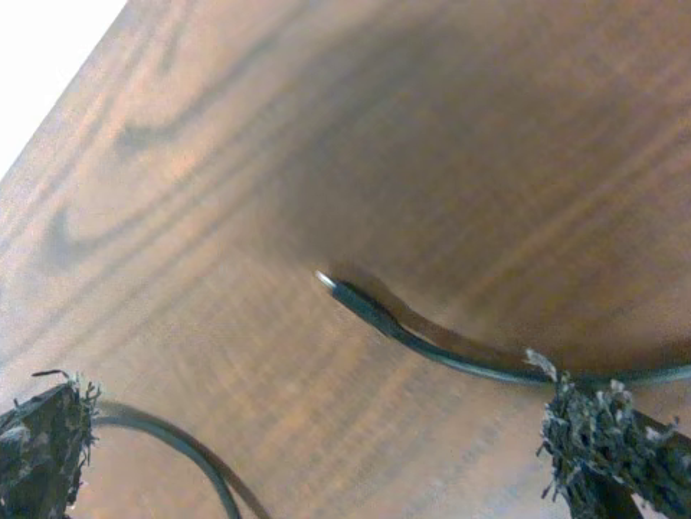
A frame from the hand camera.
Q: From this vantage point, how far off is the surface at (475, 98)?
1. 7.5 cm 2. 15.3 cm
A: 2
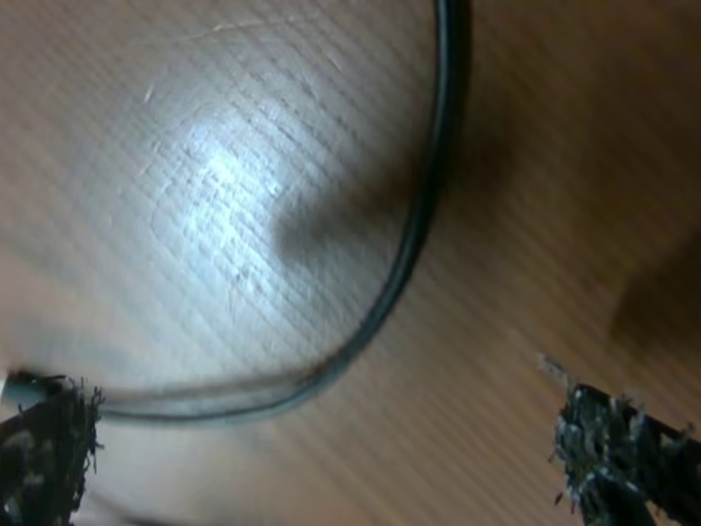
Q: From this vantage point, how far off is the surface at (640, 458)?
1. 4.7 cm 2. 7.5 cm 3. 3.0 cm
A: 2
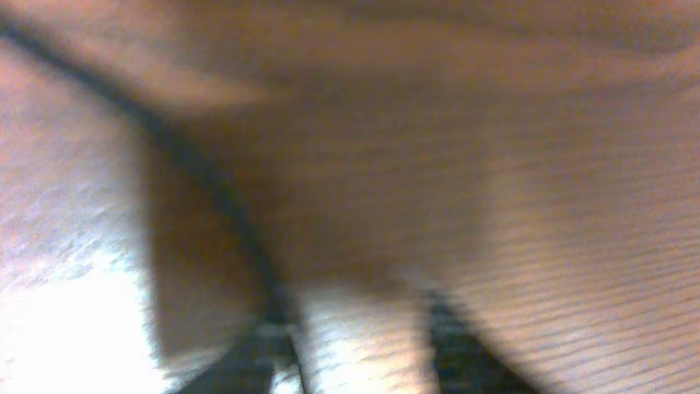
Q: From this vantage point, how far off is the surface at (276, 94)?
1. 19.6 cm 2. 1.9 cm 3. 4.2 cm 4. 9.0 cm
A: 4
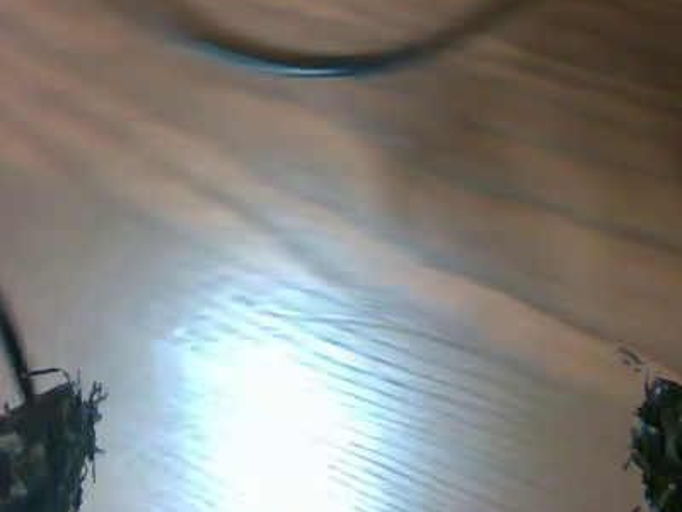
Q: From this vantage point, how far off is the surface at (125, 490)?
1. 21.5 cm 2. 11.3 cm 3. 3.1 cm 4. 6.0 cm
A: 1
